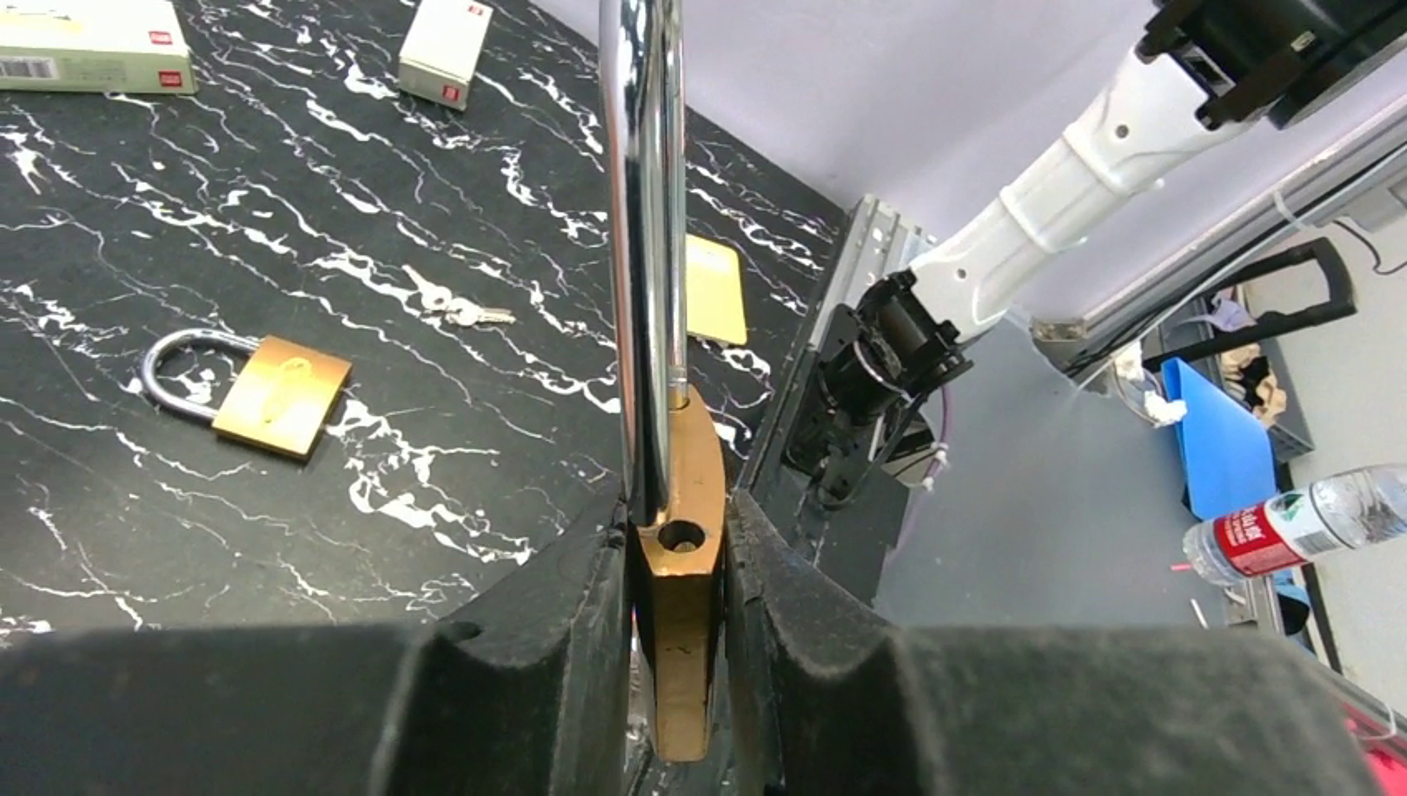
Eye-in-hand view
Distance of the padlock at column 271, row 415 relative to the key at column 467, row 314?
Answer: Approx. 0.149 m.
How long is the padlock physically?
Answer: Approx. 0.101 m.
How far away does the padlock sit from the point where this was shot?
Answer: Approx. 0.400 m.
